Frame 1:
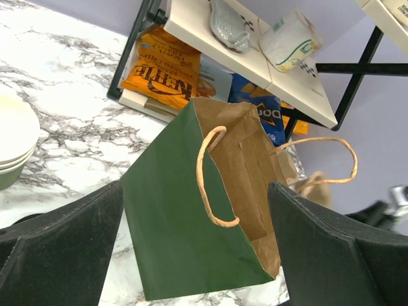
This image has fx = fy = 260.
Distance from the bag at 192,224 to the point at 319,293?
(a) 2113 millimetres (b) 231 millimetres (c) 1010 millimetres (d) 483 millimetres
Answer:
b
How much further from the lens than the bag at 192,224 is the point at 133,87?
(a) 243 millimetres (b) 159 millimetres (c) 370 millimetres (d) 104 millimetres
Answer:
a
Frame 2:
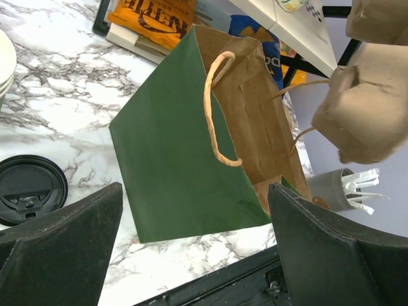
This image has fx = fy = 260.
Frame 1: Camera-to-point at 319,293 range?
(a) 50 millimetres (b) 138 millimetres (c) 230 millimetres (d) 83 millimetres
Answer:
d
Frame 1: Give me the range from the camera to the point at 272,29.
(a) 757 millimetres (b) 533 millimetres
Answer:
b
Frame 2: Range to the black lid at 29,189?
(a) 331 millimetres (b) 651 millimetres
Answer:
a
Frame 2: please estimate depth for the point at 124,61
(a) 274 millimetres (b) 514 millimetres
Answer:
b
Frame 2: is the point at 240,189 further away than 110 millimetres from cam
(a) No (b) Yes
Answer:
b
